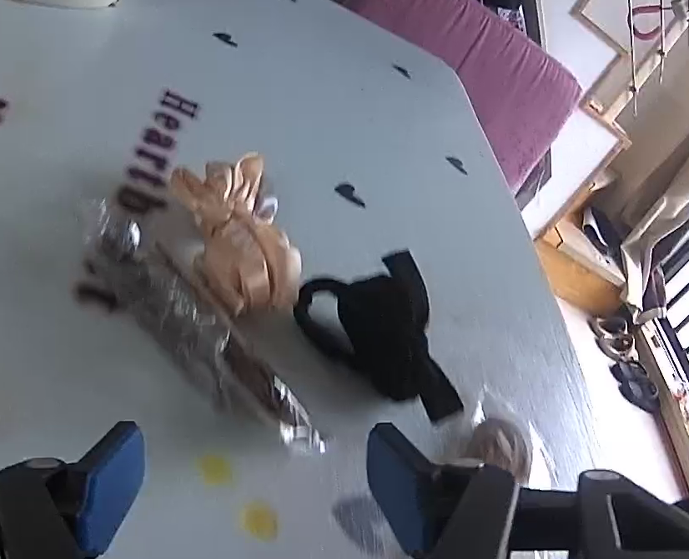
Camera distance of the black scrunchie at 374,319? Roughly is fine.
0.31 m.
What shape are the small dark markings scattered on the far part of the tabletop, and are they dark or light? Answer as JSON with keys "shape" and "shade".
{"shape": "heart", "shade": "dark"}
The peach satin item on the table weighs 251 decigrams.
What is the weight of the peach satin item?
251 decigrams
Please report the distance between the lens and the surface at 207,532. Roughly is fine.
Maybe 0.21 m.
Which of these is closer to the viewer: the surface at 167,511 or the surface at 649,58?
The surface at 167,511 is in front.
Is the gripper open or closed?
The gripper is open, with its two jaws apart.
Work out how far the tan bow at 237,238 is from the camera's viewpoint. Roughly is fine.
0.29 m.
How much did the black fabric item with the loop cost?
I can't tell its price from the photo.
